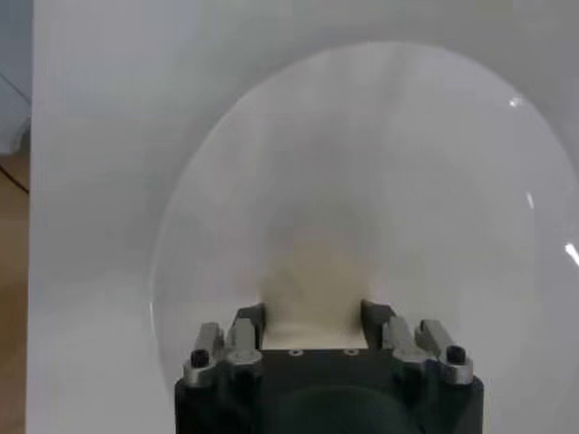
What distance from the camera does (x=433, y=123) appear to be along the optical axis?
0.864 feet

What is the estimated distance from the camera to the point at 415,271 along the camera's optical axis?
0.274m

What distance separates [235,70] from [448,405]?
21.3 cm

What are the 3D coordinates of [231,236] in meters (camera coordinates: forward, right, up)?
(0.240, -0.035, -0.012)

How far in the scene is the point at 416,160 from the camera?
266mm

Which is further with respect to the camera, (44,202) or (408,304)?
(408,304)

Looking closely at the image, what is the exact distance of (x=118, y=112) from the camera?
0.231 m

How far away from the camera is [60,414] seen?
0.232 m

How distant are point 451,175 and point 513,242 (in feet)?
0.243

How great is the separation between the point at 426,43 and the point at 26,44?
0.711 metres

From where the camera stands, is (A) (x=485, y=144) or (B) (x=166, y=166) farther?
(A) (x=485, y=144)

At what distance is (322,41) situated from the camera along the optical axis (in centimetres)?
25.5

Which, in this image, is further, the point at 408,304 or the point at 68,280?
the point at 408,304

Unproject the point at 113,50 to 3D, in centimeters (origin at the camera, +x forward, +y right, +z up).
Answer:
(22.9, -10.2, 9.7)

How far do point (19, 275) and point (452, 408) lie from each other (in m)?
1.051

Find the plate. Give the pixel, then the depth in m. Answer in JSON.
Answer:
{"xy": [412, 165], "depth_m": 0.266}

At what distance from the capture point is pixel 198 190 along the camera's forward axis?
0.226 meters

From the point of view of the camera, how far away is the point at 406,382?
14.5 centimetres
